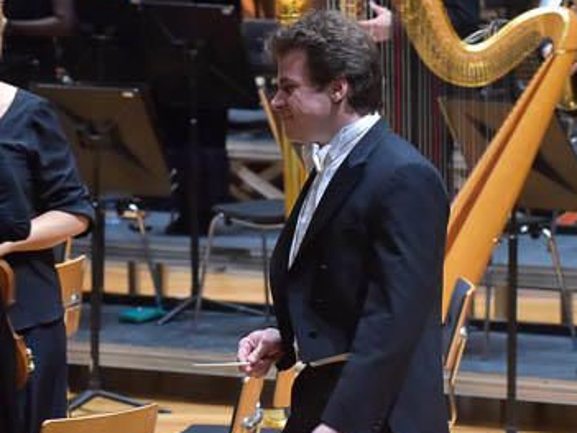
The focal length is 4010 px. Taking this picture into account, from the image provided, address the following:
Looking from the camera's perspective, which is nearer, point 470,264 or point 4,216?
point 4,216

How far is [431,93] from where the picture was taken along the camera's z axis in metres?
11.0

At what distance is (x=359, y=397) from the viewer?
6.70 m

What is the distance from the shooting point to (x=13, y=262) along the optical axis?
27.9ft

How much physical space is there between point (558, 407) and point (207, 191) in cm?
310

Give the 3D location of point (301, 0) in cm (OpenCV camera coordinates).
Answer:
(3, -53, 991)

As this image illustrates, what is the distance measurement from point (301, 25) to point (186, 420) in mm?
6352

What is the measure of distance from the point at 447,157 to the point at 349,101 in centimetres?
471

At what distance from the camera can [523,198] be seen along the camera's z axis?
12.3 metres

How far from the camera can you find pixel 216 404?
13.8 meters

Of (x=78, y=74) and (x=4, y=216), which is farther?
(x=78, y=74)

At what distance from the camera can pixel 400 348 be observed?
6753 mm

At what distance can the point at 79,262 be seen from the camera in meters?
11.1

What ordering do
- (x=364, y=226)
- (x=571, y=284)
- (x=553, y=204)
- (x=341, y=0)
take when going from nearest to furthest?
(x=364, y=226), (x=341, y=0), (x=553, y=204), (x=571, y=284)

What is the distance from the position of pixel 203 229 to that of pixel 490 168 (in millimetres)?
4796

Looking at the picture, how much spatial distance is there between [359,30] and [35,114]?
1.85m

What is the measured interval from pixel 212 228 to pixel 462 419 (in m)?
1.65

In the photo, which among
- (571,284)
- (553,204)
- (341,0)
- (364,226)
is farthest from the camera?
(571,284)

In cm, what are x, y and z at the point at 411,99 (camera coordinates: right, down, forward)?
(34, -32, 1092)

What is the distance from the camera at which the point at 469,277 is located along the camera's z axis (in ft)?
36.2

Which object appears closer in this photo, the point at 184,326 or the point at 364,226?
the point at 364,226

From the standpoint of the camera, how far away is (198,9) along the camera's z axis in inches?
544

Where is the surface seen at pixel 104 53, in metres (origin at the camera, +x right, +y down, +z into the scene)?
(-0.67, -0.59, 14.60)
